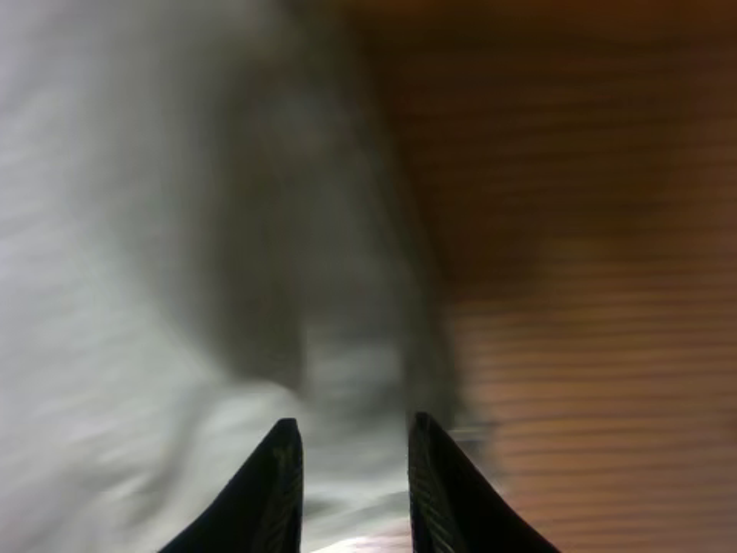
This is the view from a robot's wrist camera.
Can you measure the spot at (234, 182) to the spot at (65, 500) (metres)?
0.092 metres
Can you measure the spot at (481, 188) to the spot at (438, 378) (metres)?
0.046 metres
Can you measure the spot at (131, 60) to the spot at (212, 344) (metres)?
0.062 metres
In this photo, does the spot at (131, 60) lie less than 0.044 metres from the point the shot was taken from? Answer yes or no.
No
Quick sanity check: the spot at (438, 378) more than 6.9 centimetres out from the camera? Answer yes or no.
Yes
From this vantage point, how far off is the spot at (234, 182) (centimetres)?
10.4 centimetres
